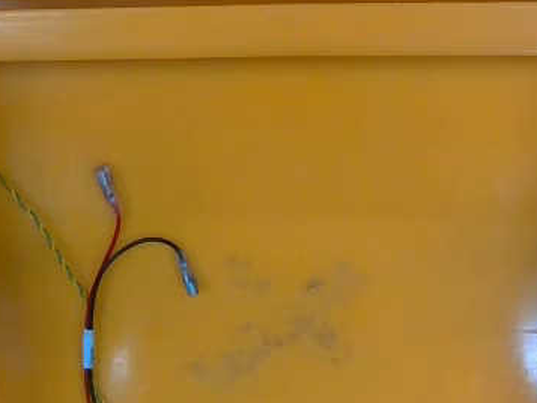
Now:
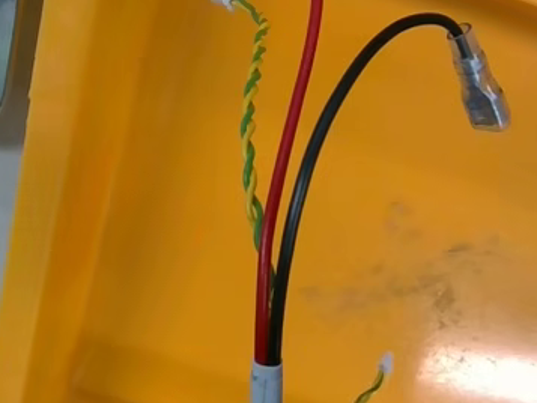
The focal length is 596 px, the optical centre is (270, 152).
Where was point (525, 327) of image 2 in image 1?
[420, 340]
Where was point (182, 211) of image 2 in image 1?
[46, 326]
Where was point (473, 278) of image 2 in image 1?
[343, 308]
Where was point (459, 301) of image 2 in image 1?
[341, 334]
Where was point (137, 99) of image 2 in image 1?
out of view
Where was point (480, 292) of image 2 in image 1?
[357, 319]
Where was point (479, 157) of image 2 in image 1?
[289, 191]
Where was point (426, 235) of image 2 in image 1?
[277, 280]
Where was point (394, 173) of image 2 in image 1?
[218, 232]
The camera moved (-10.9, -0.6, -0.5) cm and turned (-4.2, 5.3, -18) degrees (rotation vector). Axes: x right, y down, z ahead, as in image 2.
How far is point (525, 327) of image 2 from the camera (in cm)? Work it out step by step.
In image 1: (420, 340)
Lens distortion: small
Without the rotation = (420, 340) rotated by (4.2, -5.3, 18) degrees = (305, 318)
Shift in x = 305 - 525 = -220 px
Pixels from centre = 305 - 270 = 35 px
Depth = (focal length × move right - pixels from centre × move ahead) / shift = (596 × (-10.9) - 35 × (-0.5)) / (-220) = (-6496.4 - (-17.5)) / (-220) = -6478.9 / (-220) = 29.4 cm
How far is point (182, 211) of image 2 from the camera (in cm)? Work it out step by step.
In image 1: (46, 326)
Lens distortion: small
Without the rotation = (46, 326) rotated by (4.2, -5.3, 18) degrees = (-53, 199)
Shift in x = -53 - 182 = -235 px
Pixels from centre = -53 - 270 = -323 px
Depth = (focal length × move right - pixels from centre × move ahead) / shift = (596 × (-10.9) - (-323) × (-0.5)) / (-235) = (-6496.4 - 161.5) / (-235) = -6657.9 / (-235) = 28.3 cm
